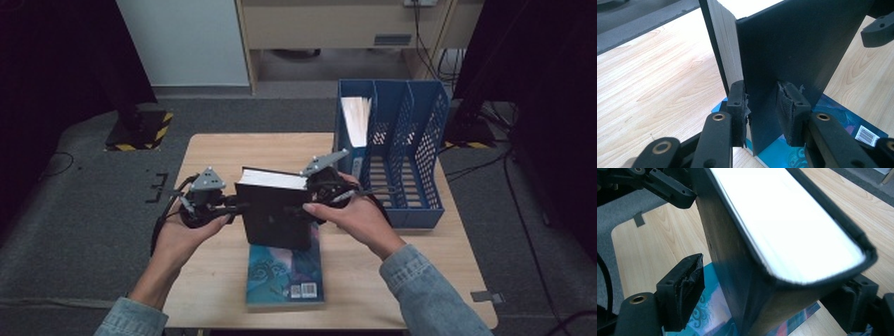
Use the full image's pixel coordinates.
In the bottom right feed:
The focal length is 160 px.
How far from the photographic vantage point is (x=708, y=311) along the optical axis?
241 millimetres

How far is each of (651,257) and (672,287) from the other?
0.332 metres

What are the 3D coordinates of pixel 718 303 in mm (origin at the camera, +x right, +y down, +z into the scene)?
(-42, 81, 246)

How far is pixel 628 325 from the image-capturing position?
0.047m

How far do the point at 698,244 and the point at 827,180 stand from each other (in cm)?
38.3

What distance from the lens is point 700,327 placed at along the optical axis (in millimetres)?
231

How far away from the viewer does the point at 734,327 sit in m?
0.228

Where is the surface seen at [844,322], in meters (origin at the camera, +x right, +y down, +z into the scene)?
(0.045, 0.032, 0.072)

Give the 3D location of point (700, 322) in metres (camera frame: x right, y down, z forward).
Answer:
(-0.068, 0.106, 0.234)

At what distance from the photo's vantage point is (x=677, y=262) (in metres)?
0.330

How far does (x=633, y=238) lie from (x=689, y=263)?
38.0 cm

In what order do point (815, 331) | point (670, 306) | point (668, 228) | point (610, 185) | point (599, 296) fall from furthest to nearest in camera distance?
point (599, 296) → point (668, 228) → point (815, 331) → point (610, 185) → point (670, 306)

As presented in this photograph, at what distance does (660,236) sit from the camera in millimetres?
369

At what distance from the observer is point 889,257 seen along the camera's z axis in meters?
0.304

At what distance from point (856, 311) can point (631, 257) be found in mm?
409

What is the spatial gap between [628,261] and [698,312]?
221mm

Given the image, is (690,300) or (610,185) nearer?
(690,300)

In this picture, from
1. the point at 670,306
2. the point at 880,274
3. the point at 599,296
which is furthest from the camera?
the point at 599,296

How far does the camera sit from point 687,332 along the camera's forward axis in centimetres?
22.9

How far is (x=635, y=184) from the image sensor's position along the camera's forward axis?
5.13 inches

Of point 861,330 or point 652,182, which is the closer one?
point 861,330

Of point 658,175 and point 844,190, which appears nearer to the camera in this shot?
point 658,175
